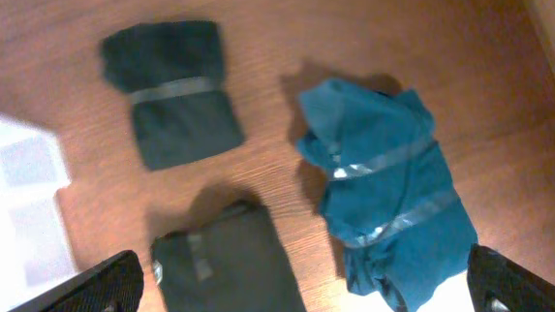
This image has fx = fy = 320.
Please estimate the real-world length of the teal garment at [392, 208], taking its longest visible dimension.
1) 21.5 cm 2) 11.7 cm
1

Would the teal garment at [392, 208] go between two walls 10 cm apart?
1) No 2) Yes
1

